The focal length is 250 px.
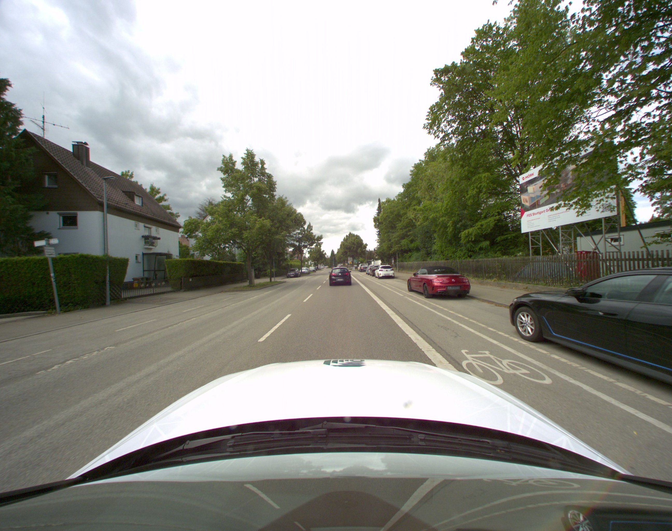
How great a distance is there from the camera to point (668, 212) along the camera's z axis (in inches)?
287

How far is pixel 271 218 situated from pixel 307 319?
14063mm

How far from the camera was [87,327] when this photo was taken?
8.13m

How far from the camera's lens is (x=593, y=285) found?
388 centimetres

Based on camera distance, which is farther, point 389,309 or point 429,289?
point 429,289

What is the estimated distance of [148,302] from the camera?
13331mm

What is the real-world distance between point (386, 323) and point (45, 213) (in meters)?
23.7

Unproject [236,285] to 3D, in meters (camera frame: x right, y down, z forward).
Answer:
(-10.07, 2.05, 24.19)

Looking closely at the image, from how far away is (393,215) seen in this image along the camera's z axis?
37.9 metres

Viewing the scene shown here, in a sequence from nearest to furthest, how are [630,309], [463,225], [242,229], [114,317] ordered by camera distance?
[630,309]
[114,317]
[463,225]
[242,229]

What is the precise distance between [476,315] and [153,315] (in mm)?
11563

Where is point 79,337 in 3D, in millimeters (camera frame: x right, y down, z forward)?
(-6907, 1919, 6649)

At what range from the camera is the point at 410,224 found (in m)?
34.5

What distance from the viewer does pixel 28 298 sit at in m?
10.9

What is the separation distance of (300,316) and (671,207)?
11.4 metres

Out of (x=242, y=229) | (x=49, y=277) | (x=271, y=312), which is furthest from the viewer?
(x=242, y=229)

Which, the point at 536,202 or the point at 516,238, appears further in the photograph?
the point at 516,238

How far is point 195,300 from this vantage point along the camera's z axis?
14589 mm

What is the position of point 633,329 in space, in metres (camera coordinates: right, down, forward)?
(3.66, 0.80, 3.14)

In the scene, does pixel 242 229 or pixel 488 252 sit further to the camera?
pixel 242 229

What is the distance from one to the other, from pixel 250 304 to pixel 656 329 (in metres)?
11.3

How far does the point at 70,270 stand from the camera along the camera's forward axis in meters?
10.9

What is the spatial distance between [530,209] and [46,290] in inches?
895
